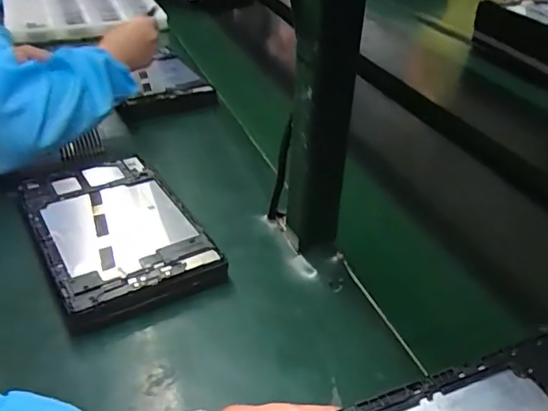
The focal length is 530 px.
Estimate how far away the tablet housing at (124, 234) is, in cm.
55.8
